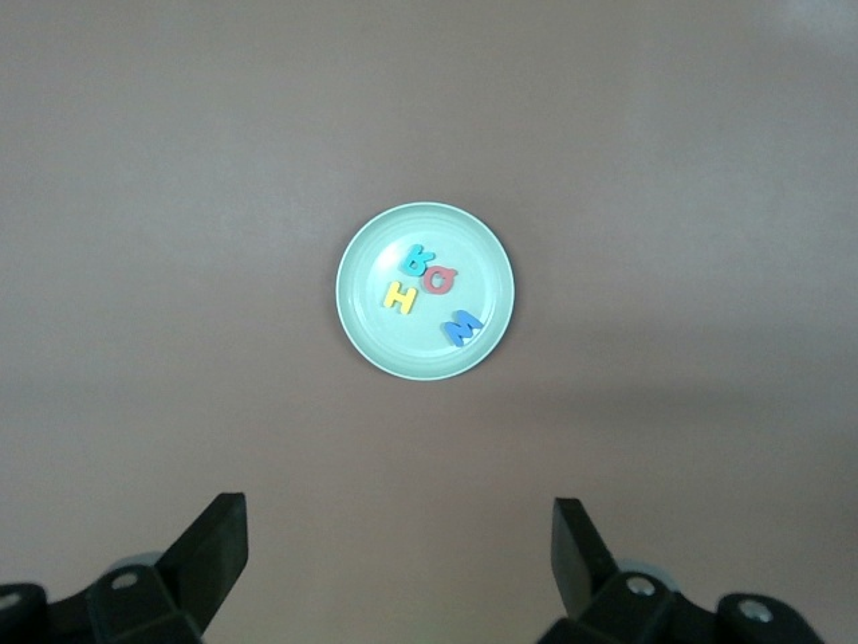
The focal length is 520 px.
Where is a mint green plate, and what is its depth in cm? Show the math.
Location: (376, 330)
Edges: (335, 291), (515, 291)
Size in the image = 515 - 335 = 180 px
Physical size ~ 20.2 cm
Distance from the camera = focal length * physical size / size in the image = 520 * 20.2 / 180 = 58.4 cm
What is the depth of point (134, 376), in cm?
61.9
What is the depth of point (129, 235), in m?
0.597
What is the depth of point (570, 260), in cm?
60.4
